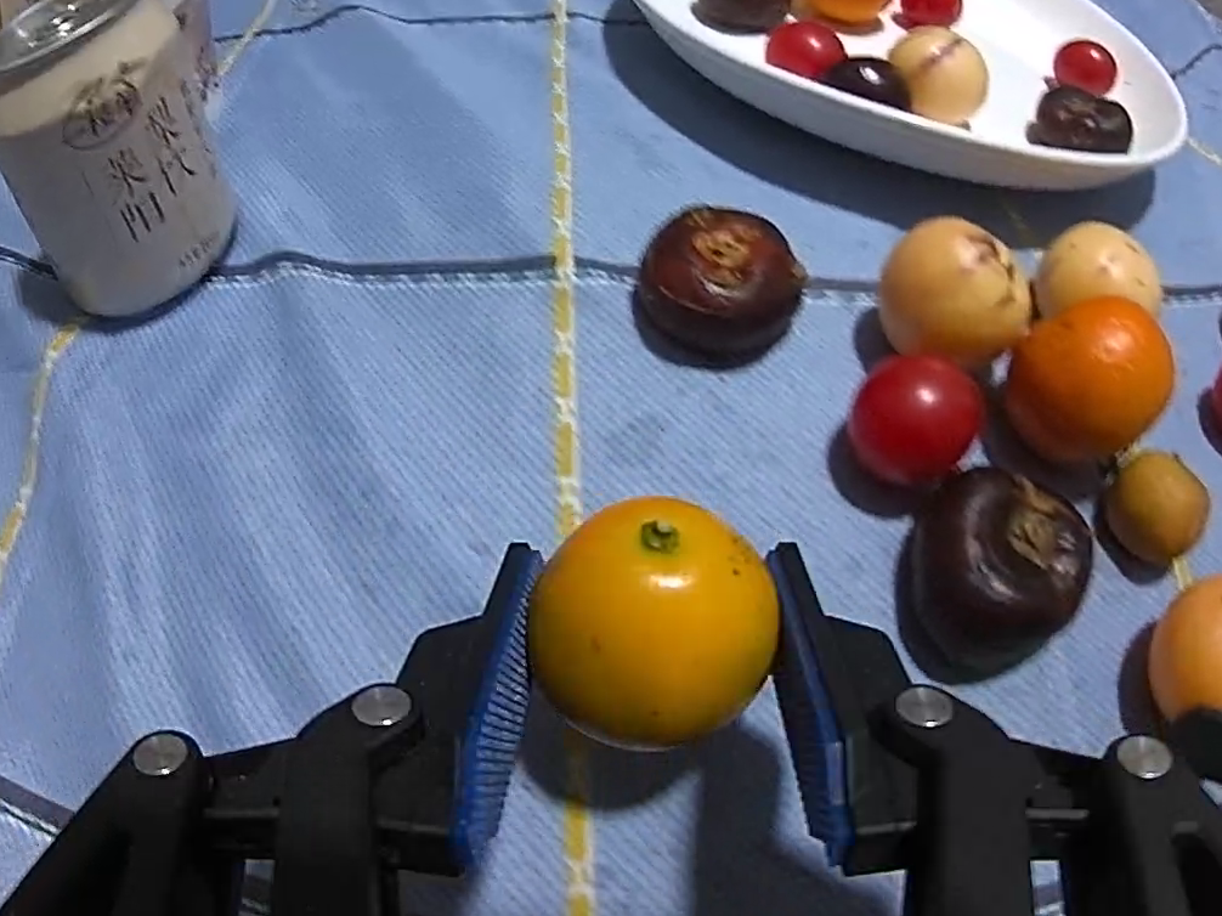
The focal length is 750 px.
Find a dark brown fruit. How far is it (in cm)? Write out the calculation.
Location: (718, 287)
Opposite edges: (648, 245), (794, 315)
Apparent size = sqrt((794 - 648)^2 + (315 - 245)^2) = 162 px
Physical size ≈ 4.0 cm
Distance from the camera = focal length * physical size / apparent size = 750 * 4.0 / 162 = 18.5 cm
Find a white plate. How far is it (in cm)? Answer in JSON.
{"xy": [1022, 12], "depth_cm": 33.1}
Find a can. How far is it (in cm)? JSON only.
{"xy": [97, 139], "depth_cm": 14.1}
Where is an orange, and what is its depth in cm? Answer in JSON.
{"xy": [1088, 379], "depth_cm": 14.9}
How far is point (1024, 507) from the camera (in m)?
0.146
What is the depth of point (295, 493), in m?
0.159
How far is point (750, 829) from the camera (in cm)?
12.2
